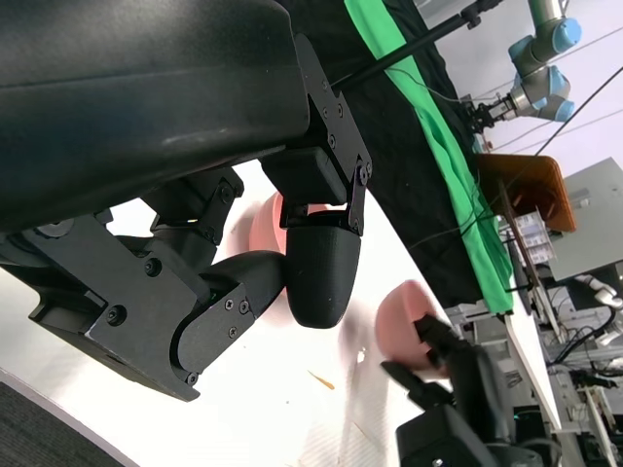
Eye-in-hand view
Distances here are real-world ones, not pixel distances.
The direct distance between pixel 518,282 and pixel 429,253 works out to 18.3in.
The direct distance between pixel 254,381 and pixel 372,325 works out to 9.8in.
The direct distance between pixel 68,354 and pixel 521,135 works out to 76.3in.
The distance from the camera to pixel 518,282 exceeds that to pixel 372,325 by 29.9in.
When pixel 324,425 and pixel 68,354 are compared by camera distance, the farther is pixel 324,425.
